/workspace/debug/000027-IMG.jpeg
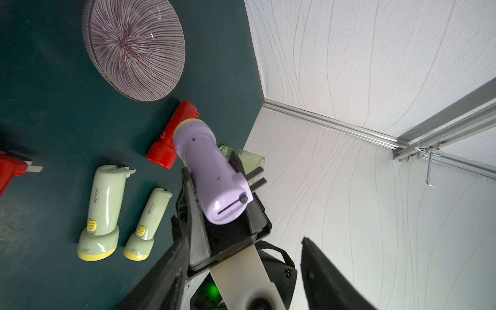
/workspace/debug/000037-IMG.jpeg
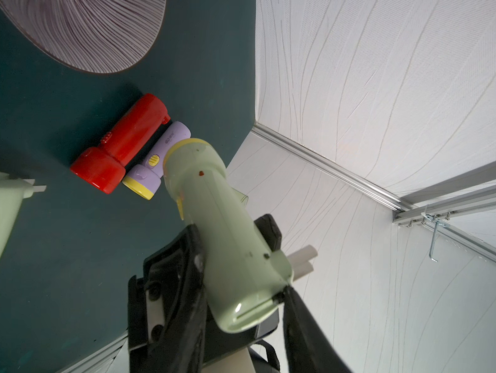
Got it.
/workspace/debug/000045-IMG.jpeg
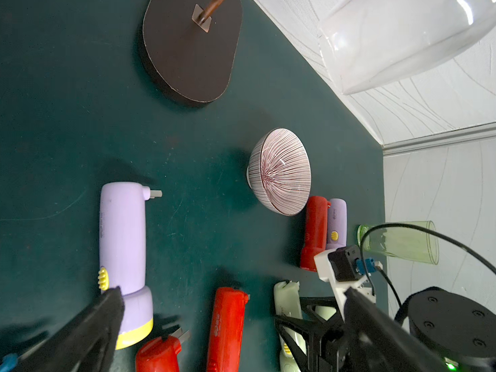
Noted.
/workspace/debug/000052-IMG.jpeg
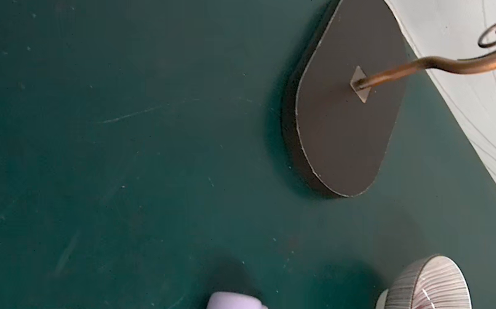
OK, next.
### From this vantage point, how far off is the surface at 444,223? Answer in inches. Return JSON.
{"result_in": 18.9}

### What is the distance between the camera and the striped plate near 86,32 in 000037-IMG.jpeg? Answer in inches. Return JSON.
{"result_in": 6.1}

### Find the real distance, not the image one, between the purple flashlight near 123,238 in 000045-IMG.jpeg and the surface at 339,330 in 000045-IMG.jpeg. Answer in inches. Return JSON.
{"result_in": 10.3}

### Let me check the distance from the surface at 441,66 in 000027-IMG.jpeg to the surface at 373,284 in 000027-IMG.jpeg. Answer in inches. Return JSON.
{"result_in": 24.0}

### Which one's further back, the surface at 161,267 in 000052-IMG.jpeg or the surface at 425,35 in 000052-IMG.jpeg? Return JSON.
{"result": "surface at 425,35 in 000052-IMG.jpeg"}

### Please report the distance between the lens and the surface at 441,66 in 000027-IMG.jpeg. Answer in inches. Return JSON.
{"result_in": 14.3}

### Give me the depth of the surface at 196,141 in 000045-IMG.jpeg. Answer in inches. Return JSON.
{"result_in": 11.0}

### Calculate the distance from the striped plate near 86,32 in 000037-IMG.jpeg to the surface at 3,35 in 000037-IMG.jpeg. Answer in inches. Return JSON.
{"result_in": 1.9}

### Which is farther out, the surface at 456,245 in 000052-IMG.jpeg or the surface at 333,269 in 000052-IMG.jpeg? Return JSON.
{"result": "surface at 456,245 in 000052-IMG.jpeg"}

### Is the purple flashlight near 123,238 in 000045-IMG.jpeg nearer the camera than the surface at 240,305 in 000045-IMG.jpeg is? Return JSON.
{"result": true}

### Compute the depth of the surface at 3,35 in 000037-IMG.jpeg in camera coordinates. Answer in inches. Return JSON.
{"result_in": 5.4}

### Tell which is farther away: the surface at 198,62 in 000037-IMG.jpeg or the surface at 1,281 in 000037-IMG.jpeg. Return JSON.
{"result": "surface at 198,62 in 000037-IMG.jpeg"}

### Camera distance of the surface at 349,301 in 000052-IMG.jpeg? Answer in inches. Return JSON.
{"result_in": 14.0}

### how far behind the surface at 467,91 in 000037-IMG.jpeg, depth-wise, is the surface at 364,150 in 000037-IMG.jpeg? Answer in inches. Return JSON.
{"result_in": 9.8}

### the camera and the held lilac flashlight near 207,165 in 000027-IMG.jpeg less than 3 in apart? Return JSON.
{"result": false}

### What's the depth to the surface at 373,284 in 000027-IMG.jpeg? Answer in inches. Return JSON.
{"result_in": 22.3}

